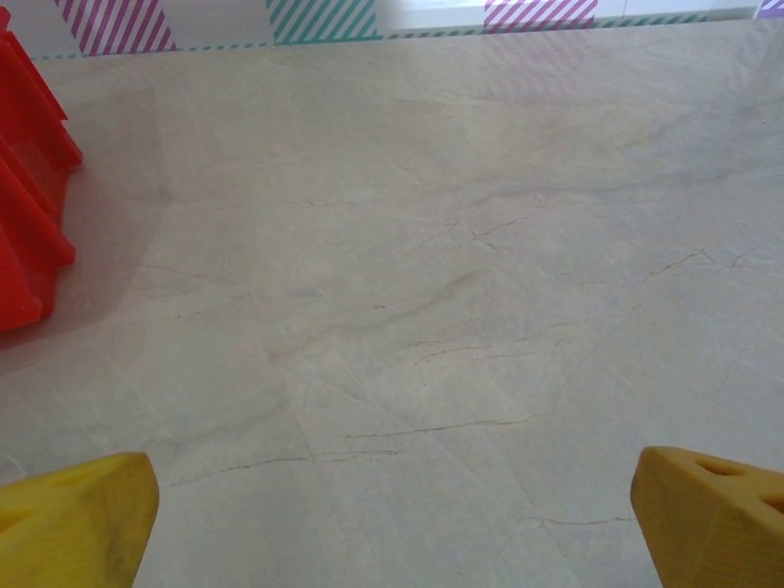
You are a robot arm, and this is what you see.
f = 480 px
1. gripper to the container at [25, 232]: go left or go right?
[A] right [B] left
[B] left
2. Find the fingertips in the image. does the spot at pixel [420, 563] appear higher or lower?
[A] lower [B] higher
[A] lower
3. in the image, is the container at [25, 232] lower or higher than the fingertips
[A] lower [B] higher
[B] higher
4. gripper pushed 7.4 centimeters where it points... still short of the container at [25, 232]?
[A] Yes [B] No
[A] Yes
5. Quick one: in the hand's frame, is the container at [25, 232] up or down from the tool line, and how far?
0.7 centimeters up
